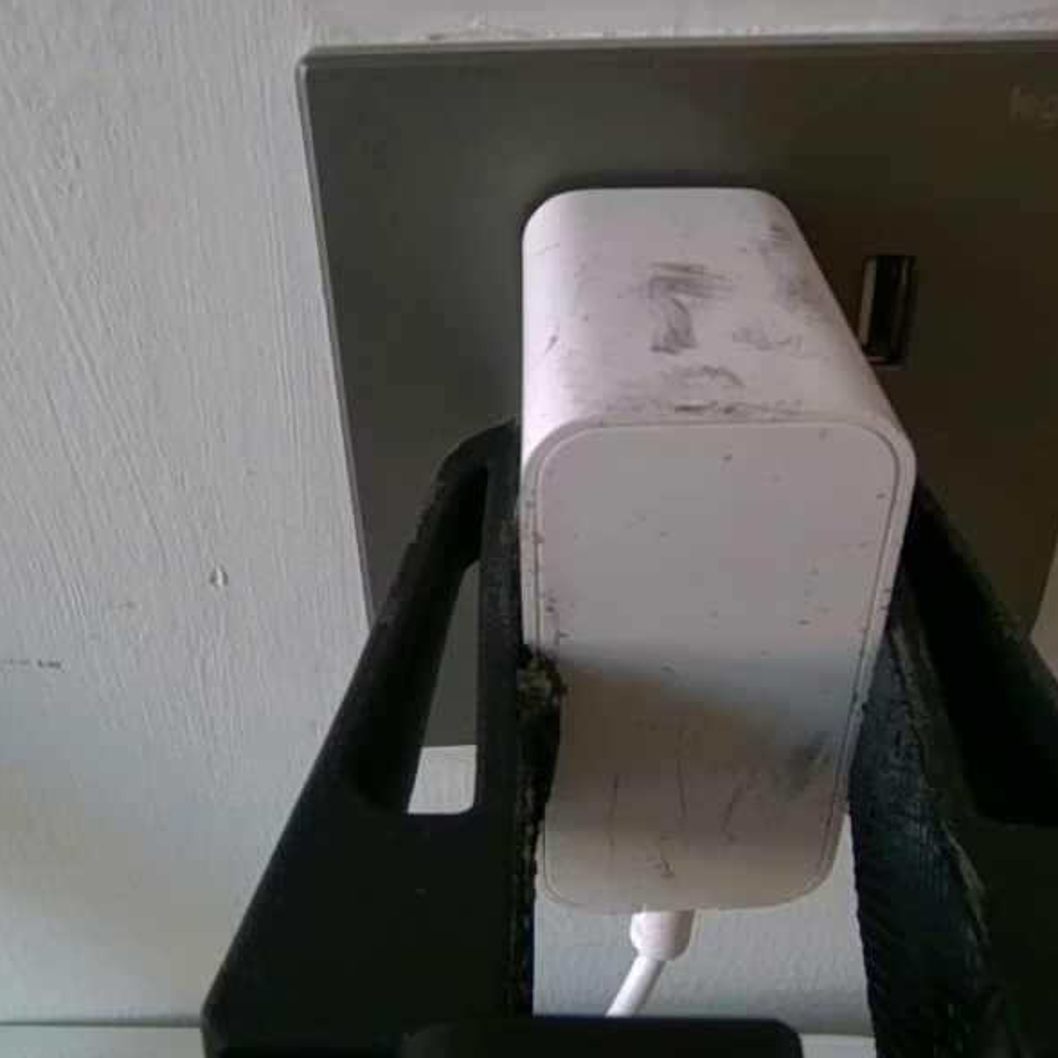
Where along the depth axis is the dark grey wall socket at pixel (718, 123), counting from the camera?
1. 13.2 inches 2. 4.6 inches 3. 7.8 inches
2.
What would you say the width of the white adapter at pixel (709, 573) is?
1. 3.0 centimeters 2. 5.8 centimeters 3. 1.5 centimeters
1.
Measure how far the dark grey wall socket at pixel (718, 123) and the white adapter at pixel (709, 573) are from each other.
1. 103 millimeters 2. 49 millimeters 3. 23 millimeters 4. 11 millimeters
2.
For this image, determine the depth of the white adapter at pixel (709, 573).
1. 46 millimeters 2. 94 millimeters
2.
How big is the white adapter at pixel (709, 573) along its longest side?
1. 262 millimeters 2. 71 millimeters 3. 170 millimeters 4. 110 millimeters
2.
